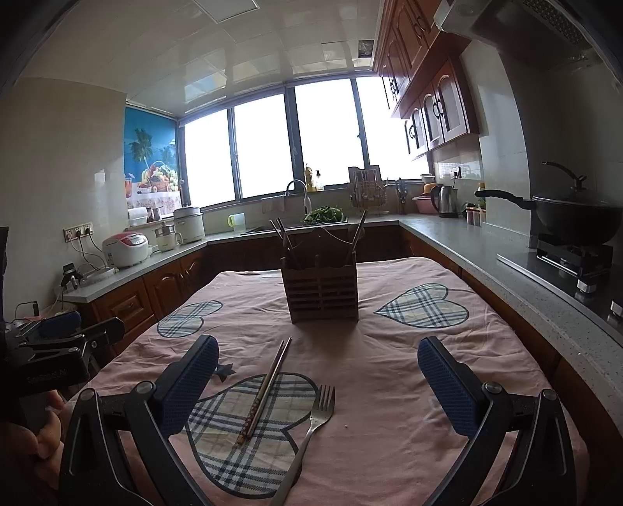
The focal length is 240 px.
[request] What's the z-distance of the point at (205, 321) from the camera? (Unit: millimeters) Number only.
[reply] 522
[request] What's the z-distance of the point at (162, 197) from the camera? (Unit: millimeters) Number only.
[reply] 2026
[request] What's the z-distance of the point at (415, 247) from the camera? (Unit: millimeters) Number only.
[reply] 1167
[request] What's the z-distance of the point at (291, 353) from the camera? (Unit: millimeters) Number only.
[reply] 388
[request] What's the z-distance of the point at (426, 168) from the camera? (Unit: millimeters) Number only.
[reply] 2012
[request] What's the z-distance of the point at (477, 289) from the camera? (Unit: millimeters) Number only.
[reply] 511
